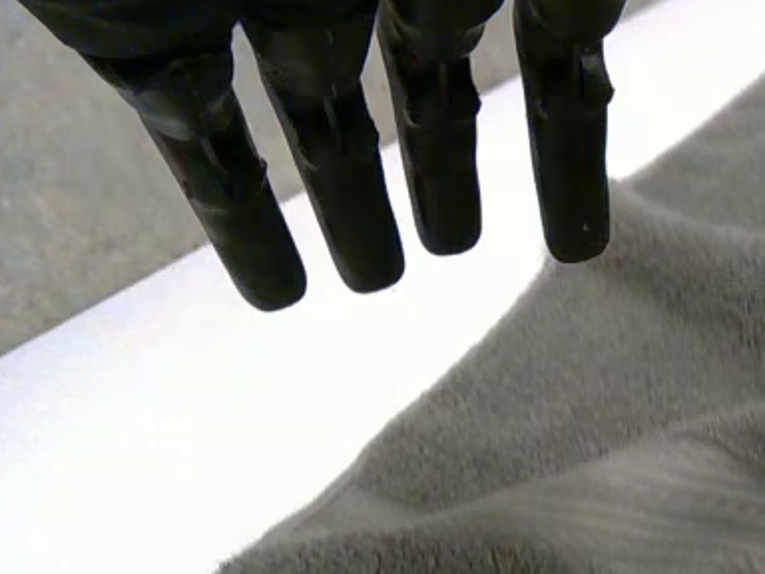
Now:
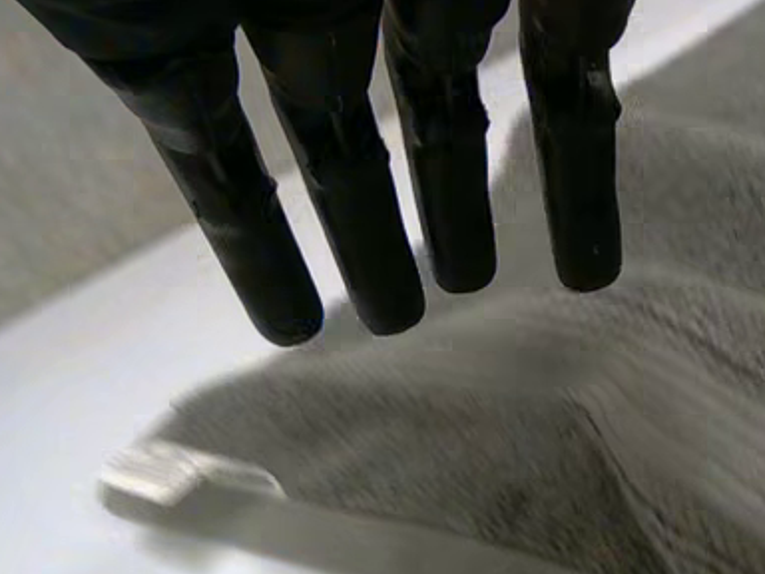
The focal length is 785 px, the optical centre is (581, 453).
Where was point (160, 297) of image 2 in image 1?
[119, 375]
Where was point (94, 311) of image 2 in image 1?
[37, 388]
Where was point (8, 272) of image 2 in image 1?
out of view
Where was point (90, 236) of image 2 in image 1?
[23, 295]
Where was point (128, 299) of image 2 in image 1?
[78, 374]
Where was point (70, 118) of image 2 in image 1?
out of view
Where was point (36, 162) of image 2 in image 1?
out of view
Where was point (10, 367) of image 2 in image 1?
out of view
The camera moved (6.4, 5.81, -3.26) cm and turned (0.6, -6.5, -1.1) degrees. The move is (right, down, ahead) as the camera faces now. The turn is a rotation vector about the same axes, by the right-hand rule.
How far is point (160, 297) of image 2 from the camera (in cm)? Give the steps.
Same point in image 1: (119, 375)
Lens distortion: small
With the camera's turn undone = (119, 375) rotated by (-0.6, 6.5, 1.1) degrees = (234, 380)
Shift in y = 380 − 297 = 83 px
Pixels from centre = 380 − 453 = -73 px
Depth = (focal length × move down − pixels from centre × move ahead) / shift = (785 × 5.81 − (-73) × (-3.26)) / 83 = (4560.85 − 237.98) / 83 = 4322.87 / 83 = 52.1 cm
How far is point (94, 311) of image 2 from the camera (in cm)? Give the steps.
Same point in image 1: (37, 388)
Lens distortion: small
With the camera's turn undone = (37, 388) rotated by (-0.6, 6.5, 1.1) degrees = (161, 391)
Shift in y = 391 − 311 = 80 px
Pixels from centre = 391 − 453 = -62 px
Depth = (focal length × move down − pixels from centre × move ahead) / shift = (785 × 5.81 − (-62) × (-3.26)) / 80 = (4560.85 − 202.12) / 80 = 4358.73 / 80 = 54.5 cm
